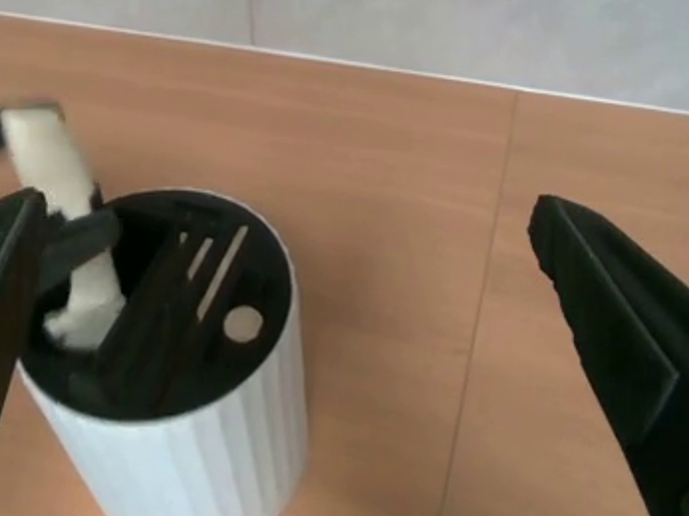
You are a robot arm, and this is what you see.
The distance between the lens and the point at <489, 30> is 72 cm.
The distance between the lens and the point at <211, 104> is 77 cm.
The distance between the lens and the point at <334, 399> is 53 cm.
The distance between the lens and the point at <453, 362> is 56 cm.
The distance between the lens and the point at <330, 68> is 78 cm.
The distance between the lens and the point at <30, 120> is 25 cm.
